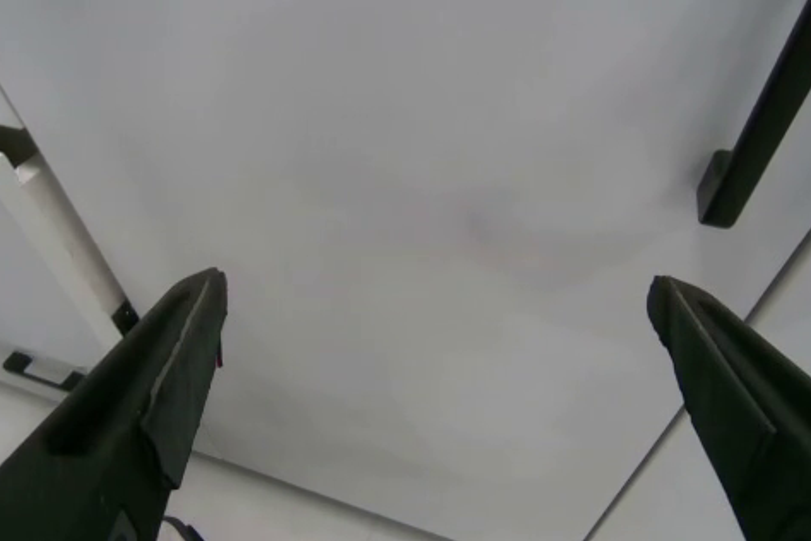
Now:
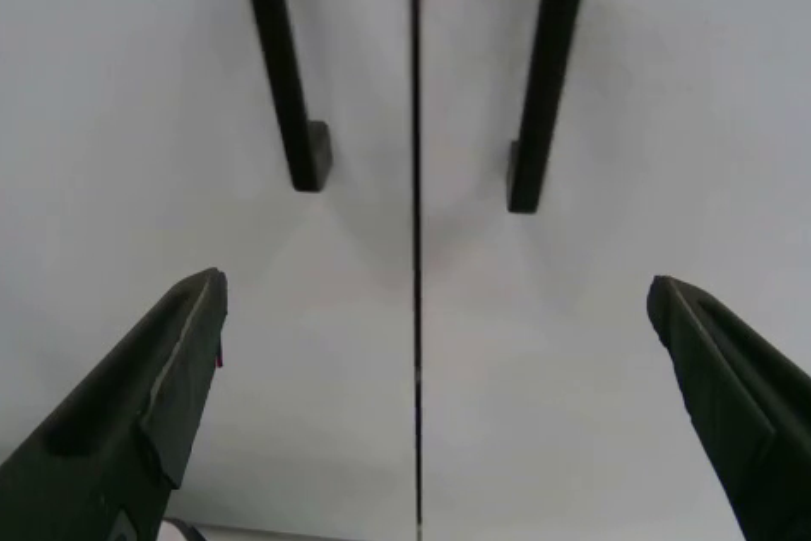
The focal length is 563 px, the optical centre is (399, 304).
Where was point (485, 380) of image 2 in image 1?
hidden
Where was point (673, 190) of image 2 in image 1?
out of view
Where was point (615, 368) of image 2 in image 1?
out of view
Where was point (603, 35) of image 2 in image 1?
out of view
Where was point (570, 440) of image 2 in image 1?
hidden
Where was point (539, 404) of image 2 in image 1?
hidden
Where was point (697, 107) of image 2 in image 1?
out of view
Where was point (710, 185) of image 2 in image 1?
out of view
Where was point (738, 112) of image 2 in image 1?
out of view
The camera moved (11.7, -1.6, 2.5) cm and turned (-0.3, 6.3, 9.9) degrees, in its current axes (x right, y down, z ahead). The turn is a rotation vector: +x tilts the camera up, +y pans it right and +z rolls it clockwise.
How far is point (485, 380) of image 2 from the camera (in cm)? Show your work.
In image 1: hidden, so can't triangulate
Depth by eye: about 31.2 cm
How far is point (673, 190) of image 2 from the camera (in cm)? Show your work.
In image 1: out of view, so can't triangulate
Depth by eye: about 20.5 cm
